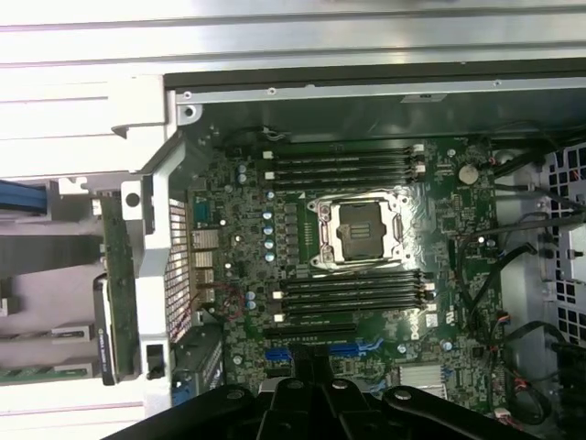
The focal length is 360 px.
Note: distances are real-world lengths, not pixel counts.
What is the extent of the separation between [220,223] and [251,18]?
0.222 metres

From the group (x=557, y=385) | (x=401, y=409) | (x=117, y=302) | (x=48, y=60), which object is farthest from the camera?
(x=48, y=60)

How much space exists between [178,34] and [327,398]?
1.312ft

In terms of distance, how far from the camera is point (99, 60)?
381 millimetres

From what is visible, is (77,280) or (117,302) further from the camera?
(77,280)

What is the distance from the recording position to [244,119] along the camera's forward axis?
276 mm

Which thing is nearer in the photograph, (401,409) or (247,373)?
(401,409)

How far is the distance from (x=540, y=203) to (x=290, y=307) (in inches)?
11.26

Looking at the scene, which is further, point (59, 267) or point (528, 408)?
point (528, 408)

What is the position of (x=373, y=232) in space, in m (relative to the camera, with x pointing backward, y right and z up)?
(-0.360, 0.081, -0.008)

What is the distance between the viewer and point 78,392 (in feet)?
1.209

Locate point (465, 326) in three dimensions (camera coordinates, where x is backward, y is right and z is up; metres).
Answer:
(-0.362, 0.175, -0.104)

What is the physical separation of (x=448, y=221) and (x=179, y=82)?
0.931 ft

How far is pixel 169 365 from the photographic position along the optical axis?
0.688 feet

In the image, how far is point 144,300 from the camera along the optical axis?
208 millimetres

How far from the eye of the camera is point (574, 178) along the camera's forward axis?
34.4 centimetres

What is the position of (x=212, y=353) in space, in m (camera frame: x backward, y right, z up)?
(-0.305, -0.067, -0.110)

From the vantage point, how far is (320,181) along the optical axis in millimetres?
361

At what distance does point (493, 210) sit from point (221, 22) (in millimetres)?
348

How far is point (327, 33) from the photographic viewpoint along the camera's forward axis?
0.384m

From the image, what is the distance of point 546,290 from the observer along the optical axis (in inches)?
14.54

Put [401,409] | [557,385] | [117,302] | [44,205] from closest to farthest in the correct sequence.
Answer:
1. [401,409]
2. [117,302]
3. [44,205]
4. [557,385]

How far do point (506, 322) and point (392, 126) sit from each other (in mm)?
225
